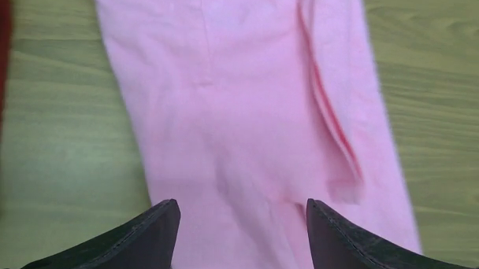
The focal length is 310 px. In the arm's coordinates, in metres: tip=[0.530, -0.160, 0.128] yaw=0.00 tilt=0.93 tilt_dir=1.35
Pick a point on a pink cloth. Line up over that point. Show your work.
Pink cloth: at (247, 79)
Going straight down, the gripper lands at: (211, 192)
Offset right in the image ≈ 0.029 m
Offset up in the image ≈ 0.093 m
Image right, in the arm's axes = (cos(yaw), sin(yaw)) = (cos(0.00), sin(0.00)) = (1.000, 0.000)
Image up, in the arm's axes = (-sin(yaw), cos(yaw)) = (0.000, 1.000)
Move = offset right × image right + offset up × image up = 0.029 × (1.000, 0.000) + 0.093 × (0.000, 1.000) = (0.029, 0.093) m
Target = tip + move = (0.530, -0.160) + (0.029, 0.093) = (0.559, -0.067) m
Distance to move = √(0.029² + 0.093²) = 0.097 m
Lined up before moving (within 0.02 m)? 0.097 ≥ 0.02, so no
